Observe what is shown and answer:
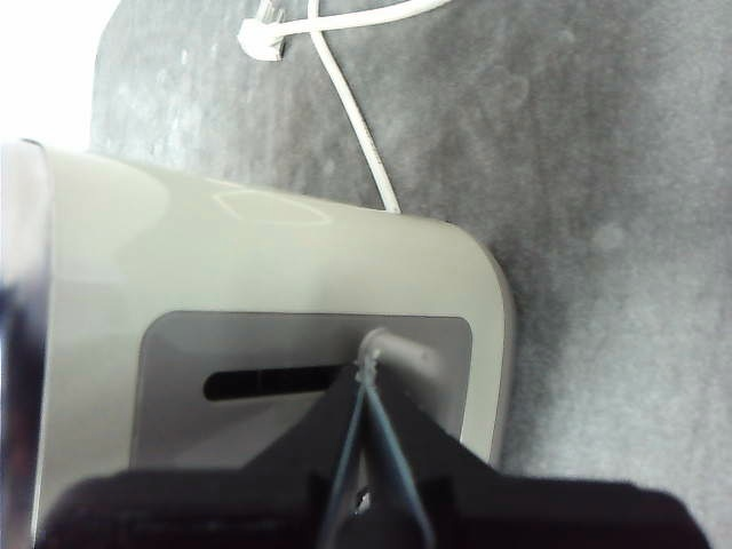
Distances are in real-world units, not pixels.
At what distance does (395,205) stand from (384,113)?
5.4 centimetres

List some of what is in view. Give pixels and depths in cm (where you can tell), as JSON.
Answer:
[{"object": "white cable", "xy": [348, 102]}, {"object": "grey lever", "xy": [396, 349], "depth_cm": 15.3}]

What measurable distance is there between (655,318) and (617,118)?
0.074 meters

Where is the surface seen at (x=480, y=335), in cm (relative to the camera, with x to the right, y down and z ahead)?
(3.7, 2.2, 18.0)

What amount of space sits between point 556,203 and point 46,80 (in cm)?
105.4

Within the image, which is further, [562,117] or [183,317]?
[562,117]

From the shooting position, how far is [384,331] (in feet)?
0.499

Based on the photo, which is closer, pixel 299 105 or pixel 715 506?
pixel 715 506

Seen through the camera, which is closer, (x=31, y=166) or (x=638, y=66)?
(x=31, y=166)

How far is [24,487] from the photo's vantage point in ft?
0.322

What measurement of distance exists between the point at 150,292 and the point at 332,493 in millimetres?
59

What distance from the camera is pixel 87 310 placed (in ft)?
0.332

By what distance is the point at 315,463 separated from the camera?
81 millimetres

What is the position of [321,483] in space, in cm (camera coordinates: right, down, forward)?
(-0.7, 2.8, 6.9)

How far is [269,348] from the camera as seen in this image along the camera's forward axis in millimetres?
126

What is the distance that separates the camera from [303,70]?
1.203ft

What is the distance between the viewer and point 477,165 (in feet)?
0.777

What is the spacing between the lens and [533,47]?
0.218 meters
